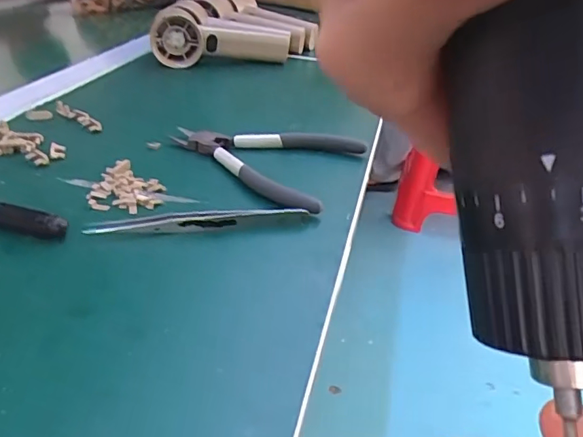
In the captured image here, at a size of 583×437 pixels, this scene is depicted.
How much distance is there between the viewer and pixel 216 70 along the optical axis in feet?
1.82

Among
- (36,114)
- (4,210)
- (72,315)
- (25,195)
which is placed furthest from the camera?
(36,114)

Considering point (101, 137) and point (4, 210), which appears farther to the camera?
point (101, 137)

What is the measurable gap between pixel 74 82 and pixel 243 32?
0.656ft

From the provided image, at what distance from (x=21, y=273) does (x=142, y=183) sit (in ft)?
0.34

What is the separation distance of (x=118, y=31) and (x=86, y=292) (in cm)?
72.1

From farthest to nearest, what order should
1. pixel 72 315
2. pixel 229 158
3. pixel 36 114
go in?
pixel 36 114, pixel 229 158, pixel 72 315

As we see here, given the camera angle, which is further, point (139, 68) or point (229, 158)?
point (139, 68)

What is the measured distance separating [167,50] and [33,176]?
27.4cm

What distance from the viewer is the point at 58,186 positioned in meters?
0.34

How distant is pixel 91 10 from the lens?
31.85 inches

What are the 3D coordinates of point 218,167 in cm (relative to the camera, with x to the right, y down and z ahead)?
(-5.5, -3.8, 37.4)

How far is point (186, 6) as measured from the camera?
588mm

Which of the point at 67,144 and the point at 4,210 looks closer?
the point at 4,210

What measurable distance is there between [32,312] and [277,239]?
0.452 feet

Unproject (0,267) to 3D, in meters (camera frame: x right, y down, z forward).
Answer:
(-0.152, 0.026, 0.263)

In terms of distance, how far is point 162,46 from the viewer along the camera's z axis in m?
0.56

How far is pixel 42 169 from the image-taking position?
0.35m

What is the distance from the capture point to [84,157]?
0.37 meters

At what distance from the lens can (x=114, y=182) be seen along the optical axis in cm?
33.9

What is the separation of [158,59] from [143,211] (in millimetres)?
305

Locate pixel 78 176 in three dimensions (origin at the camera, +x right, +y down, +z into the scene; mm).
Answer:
(-147, -29, 346)

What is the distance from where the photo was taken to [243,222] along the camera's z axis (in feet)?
1.01
